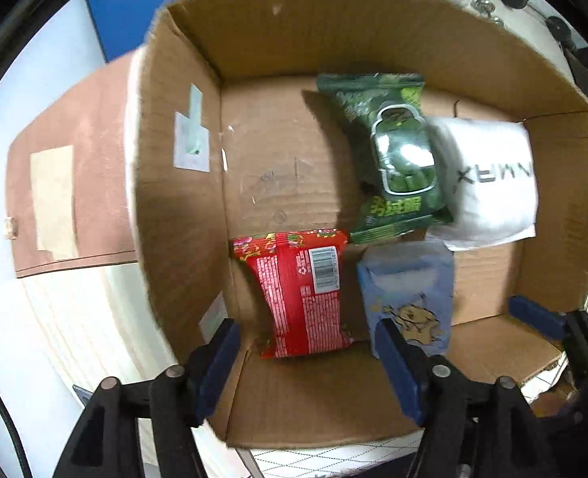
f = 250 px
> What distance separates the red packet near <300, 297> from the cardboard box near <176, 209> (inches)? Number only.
3.7
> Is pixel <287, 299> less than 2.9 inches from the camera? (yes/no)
no
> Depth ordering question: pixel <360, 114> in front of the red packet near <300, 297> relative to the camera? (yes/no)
yes
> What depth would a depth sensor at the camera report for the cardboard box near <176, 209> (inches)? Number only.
4.4
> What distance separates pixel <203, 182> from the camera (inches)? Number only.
5.5
